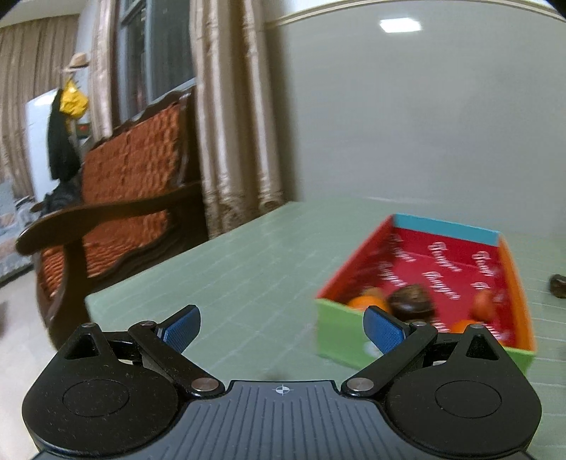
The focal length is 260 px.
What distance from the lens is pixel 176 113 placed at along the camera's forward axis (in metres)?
0.72

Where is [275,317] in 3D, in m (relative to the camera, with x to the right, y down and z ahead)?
(-0.007, 0.072, 0.256)

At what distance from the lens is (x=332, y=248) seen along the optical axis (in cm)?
39.7

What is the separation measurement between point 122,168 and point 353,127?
1.01 metres

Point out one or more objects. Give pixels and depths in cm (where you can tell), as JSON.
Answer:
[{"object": "dark fruit", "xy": [410, 301], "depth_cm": 21.4}, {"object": "box", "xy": [340, 333], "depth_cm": 17.9}, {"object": "green table", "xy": [248, 269], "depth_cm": 35.3}, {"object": "wooden chair", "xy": [124, 198]}]

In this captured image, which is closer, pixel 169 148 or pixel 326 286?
pixel 326 286

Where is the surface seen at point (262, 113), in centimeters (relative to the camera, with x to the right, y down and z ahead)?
(-4.8, -33.2, 61.2)

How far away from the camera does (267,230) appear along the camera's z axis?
0.49 metres

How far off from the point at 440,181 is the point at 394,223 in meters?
0.25

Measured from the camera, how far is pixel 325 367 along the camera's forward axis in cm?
18.9

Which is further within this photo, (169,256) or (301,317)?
(169,256)

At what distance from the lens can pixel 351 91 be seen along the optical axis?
1.752 feet

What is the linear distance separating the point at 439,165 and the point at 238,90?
20.47 inches

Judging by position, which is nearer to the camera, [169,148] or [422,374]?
[422,374]

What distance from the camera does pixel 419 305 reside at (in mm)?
211

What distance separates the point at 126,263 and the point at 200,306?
0.50m

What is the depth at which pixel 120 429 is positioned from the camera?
0.04 meters

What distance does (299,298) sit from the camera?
284 mm
